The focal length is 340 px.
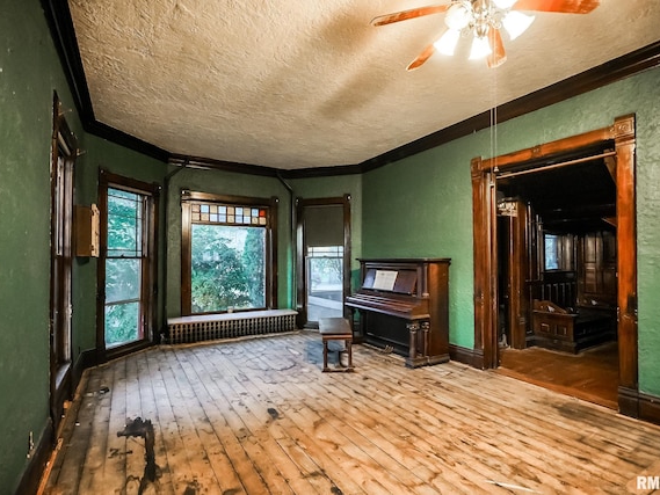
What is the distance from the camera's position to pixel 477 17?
1.87m

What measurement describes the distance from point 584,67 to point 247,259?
5.07 m

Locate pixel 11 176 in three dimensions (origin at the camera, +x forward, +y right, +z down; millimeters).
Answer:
(1566, -1525, -338)

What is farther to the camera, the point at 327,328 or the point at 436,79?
the point at 327,328

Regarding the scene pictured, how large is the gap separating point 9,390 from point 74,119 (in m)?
2.71

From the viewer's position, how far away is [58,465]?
2.05 metres

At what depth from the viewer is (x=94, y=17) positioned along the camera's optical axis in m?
2.22

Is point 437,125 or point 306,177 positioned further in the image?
point 306,177

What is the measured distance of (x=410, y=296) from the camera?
4137 millimetres

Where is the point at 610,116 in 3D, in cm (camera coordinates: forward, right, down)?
(294, 239, -112)

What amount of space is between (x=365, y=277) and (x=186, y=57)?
136 inches

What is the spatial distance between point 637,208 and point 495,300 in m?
1.60

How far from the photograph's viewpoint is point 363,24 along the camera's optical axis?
2.33 m

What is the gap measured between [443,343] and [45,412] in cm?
385

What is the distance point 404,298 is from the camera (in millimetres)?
4174

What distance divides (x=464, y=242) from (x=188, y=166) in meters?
4.29

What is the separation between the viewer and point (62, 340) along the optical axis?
308 cm

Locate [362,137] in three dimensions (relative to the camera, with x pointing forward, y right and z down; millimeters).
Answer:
(4583, 437, -1499)

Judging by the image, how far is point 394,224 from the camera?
5.14m

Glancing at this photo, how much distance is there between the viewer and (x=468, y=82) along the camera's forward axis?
3172 mm

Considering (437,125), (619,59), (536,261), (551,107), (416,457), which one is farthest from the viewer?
(536,261)

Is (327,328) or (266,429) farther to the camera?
(327,328)

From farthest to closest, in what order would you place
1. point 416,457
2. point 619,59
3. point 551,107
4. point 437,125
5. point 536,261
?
point 536,261 → point 437,125 → point 551,107 → point 619,59 → point 416,457
